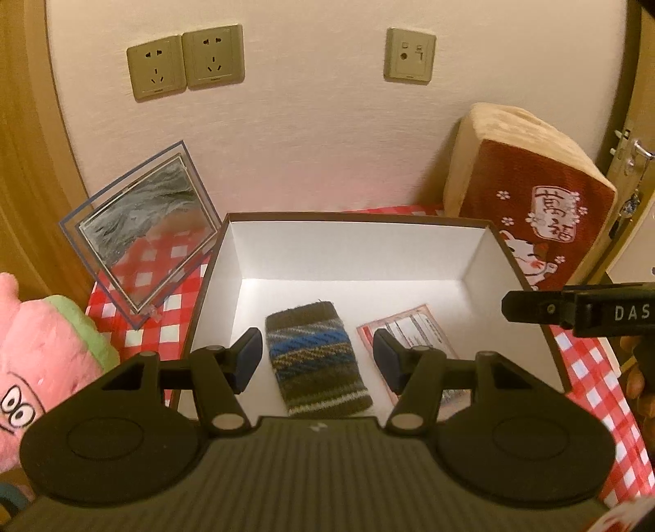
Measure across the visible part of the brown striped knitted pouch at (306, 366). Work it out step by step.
True size: about 9.4 cm
Opposite edges: (275, 377), (353, 350)
Apparent size = sqrt((353 - 275)^2 + (377 - 350)^2) = 83 px
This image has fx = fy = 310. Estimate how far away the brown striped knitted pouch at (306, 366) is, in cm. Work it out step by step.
Distance from the camera = focal length * true size / apparent size = 310 * 9.4 / 83 = 35.1 cm
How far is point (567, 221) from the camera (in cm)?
31.6
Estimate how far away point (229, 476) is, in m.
0.04
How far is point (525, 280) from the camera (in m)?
0.29
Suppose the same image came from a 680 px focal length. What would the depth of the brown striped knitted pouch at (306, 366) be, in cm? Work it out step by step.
Distance from the camera = focal length * true size / apparent size = 680 * 9.4 / 83 = 77.0 cm
